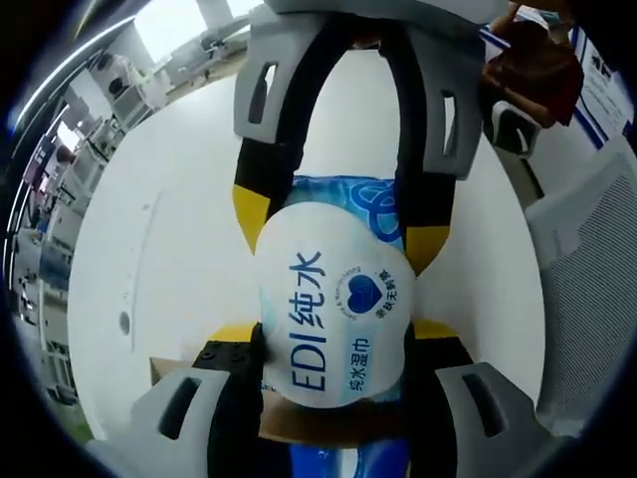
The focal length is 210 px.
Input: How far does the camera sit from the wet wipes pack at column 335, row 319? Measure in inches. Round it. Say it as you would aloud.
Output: three inches
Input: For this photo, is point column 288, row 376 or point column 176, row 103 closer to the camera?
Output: point column 288, row 376
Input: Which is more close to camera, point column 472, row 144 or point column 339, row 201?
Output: point column 472, row 144
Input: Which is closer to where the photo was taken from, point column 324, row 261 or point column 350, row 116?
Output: point column 324, row 261
